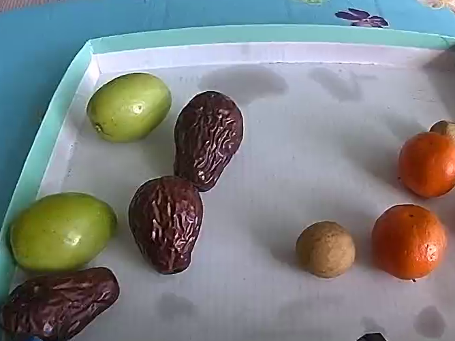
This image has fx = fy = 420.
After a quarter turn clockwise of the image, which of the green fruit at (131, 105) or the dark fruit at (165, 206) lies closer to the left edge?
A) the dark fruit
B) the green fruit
A)
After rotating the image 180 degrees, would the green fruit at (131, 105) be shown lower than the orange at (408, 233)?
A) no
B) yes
B)
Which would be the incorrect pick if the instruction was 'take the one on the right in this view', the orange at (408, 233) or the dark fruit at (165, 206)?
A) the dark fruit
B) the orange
A)
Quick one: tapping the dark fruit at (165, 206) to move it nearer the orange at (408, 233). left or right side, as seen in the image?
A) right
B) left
B)
